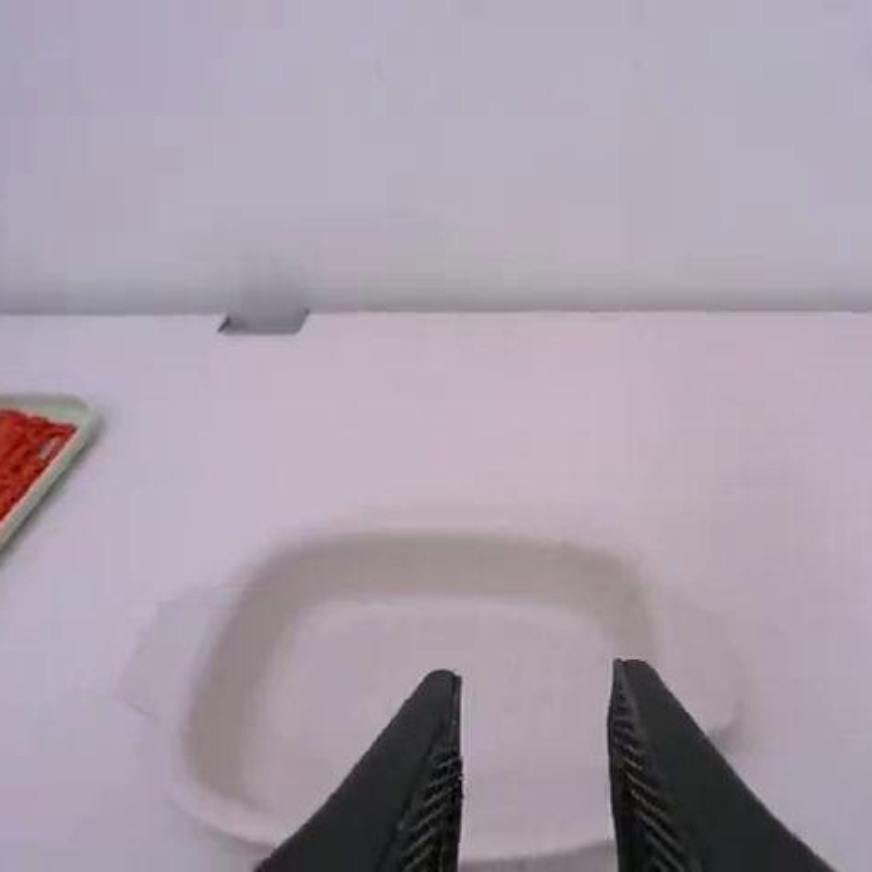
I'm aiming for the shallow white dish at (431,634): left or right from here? Measured against the claw, the shallow white dish at (431,634) lies left.
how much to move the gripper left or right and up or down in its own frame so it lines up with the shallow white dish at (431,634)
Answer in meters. In the tool frame, pointing the fingers straight at the shallow white dish at (431,634) calls for a shift of 0.050 meters left and 0.154 meters down.
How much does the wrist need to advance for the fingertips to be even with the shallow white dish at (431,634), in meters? Projected onto the approach axis, the distance from the fingertips to the shallow white dish at (431,634) comes to 0.191 meters.
